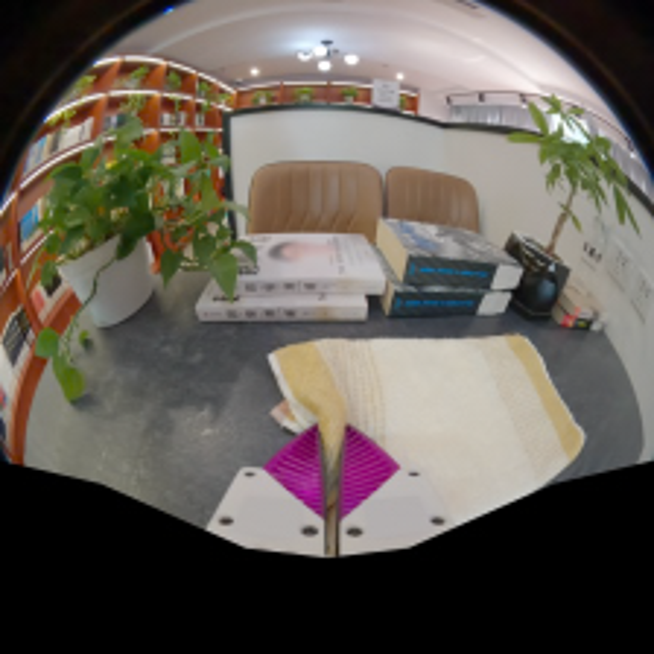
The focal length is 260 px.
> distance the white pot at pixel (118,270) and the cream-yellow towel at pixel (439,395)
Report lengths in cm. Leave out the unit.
41.7
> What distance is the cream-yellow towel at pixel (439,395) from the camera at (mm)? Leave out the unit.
207
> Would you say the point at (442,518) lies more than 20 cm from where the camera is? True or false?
False.
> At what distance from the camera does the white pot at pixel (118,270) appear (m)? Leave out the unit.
0.255
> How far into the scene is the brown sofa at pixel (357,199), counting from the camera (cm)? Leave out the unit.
70.2
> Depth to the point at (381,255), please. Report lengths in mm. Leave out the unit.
353
